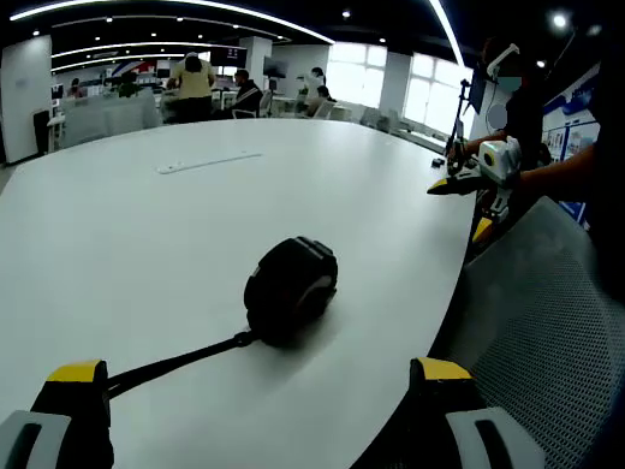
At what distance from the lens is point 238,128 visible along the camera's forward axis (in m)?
1.04

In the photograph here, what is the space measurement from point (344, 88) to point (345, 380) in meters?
7.08

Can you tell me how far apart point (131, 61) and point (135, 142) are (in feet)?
23.63

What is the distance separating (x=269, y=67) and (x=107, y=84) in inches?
169.92

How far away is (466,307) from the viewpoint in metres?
0.32

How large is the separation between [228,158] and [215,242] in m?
0.39

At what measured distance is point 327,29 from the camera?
4.88 m

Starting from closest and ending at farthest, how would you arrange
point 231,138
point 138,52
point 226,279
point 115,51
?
1. point 226,279
2. point 231,138
3. point 115,51
4. point 138,52

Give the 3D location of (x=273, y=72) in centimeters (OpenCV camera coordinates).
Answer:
(-88.7, -439.2, 587.2)

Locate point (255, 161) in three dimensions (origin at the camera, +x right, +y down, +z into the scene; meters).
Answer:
(-0.148, -0.194, 0.647)

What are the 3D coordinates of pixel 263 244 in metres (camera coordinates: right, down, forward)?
(-0.067, 0.014, 0.346)

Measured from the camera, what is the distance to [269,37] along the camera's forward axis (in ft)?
18.84

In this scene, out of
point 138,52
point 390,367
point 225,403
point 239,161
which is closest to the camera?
point 225,403

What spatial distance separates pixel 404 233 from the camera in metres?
0.46

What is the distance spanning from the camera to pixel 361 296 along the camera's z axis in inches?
11.78

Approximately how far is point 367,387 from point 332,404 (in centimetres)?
3.8

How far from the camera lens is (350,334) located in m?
0.25

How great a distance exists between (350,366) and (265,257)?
0.426ft

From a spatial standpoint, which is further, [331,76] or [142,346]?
[331,76]

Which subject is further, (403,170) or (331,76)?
(331,76)

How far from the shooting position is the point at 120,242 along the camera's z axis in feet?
0.92

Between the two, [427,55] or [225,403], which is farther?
[427,55]

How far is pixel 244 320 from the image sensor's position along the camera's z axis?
236 millimetres
